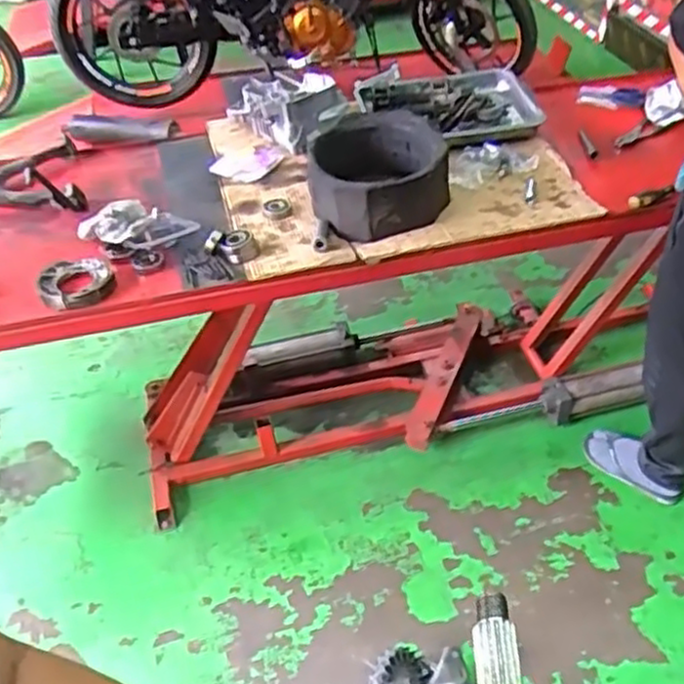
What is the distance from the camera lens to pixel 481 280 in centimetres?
241.5

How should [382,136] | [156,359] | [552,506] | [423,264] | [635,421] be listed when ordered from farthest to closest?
1. [156,359]
2. [635,421]
3. [552,506]
4. [382,136]
5. [423,264]

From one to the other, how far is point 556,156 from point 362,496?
2.960ft

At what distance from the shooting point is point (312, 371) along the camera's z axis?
2099mm

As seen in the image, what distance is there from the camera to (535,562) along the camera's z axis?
1577mm

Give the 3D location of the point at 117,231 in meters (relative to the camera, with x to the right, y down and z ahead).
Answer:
(-0.390, -0.192, 1.331)

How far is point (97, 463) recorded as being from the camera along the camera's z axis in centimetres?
191.7

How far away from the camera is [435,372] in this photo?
1957 mm

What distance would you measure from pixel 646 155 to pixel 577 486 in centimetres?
78.5

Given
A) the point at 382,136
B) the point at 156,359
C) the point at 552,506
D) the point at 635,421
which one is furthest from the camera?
the point at 156,359

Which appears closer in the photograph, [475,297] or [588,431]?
[588,431]

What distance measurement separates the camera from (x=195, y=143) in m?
1.757

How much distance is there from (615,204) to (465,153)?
339mm

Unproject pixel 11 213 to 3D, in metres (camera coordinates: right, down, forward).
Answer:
(-0.630, -0.245, 1.477)

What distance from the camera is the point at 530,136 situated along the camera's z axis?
1624 mm

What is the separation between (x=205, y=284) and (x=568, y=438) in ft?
3.410

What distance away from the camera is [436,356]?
2.043 meters

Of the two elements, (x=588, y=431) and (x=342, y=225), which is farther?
(x=588, y=431)

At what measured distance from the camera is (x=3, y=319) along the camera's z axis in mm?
1250

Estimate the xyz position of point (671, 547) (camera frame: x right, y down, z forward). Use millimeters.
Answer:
(745, 465, 1558)

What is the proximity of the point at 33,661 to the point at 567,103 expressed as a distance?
5.617ft

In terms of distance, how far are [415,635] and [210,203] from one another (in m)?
0.978

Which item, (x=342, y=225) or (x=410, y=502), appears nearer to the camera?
(x=342, y=225)
